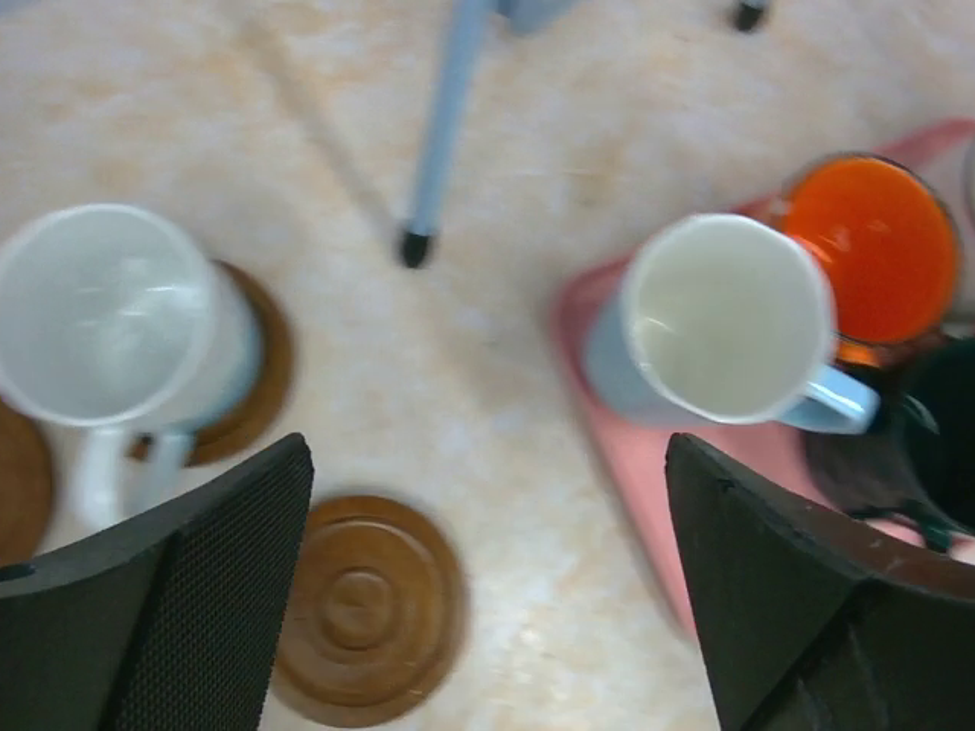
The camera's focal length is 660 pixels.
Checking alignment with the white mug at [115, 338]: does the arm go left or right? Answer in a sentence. The white mug at [115, 338] is positioned to the gripper's left.
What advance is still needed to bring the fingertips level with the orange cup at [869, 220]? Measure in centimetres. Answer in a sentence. The orange cup at [869, 220] lies ahead of the gripper tips, along the gripper axis, by 16.8 cm.
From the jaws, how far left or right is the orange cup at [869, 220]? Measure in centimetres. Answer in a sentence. The lateral offset of the orange cup at [869, 220] from the gripper fingertips is 17.8 cm to the right.
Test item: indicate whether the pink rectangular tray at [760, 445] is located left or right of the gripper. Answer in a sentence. Aligning the TCP with the pink rectangular tray at [760, 445] requires a shift to the right.
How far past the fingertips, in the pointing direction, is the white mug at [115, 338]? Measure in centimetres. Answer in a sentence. Depth-wise, along the approach, the white mug at [115, 338] lies in front of the fingers by 13.6 cm.
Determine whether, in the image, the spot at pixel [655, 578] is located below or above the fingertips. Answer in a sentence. The spot at pixel [655, 578] appears below the fingertips in the image.
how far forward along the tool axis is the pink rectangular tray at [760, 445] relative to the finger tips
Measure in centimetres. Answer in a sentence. Along the gripper's pointing direction, the pink rectangular tray at [760, 445] lies ahead of the fingertips by 11.6 cm.
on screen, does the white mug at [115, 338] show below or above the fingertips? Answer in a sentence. In the photo, the white mug at [115, 338] is above the fingertips.
